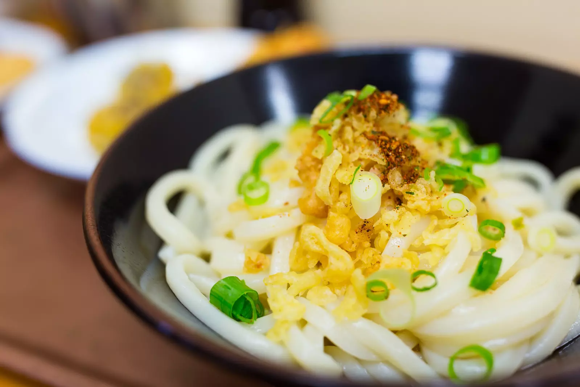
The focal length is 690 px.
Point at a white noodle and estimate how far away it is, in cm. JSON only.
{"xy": [216, 316], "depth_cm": 20.2}
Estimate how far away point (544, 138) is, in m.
0.263
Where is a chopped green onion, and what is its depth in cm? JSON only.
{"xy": [400, 286], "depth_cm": 19.1}
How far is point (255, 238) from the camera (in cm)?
22.5
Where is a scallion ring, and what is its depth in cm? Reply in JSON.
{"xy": [236, 300], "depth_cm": 20.4}
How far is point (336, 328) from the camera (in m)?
0.198
